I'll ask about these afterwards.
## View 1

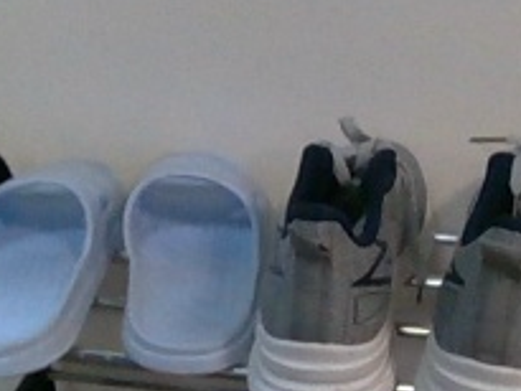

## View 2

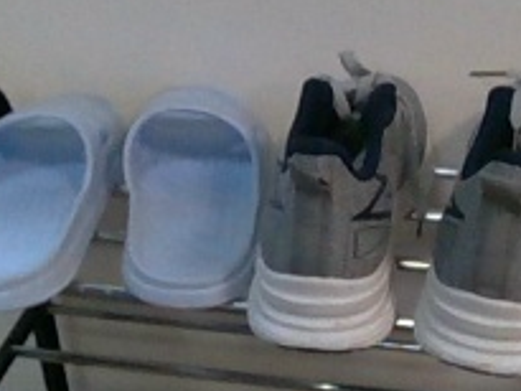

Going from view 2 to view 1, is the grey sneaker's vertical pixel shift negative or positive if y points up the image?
Negative
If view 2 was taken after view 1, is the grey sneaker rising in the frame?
Yes
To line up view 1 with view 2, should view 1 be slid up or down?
Up
